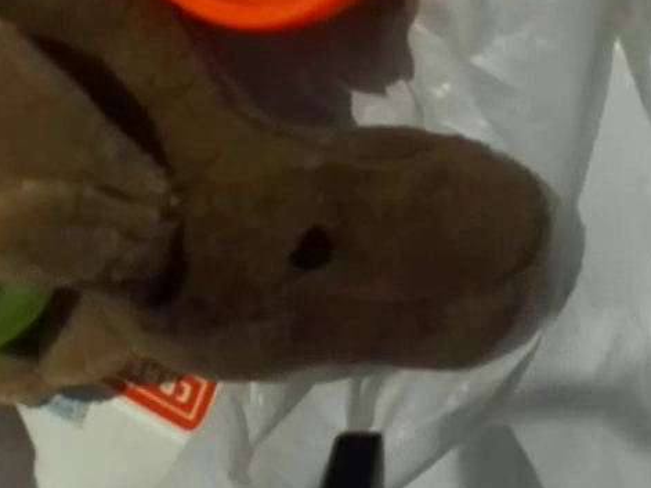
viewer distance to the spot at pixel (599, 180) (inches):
7.2
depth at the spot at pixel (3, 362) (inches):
7.9
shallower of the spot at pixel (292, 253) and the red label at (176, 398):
spot at pixel (292, 253)
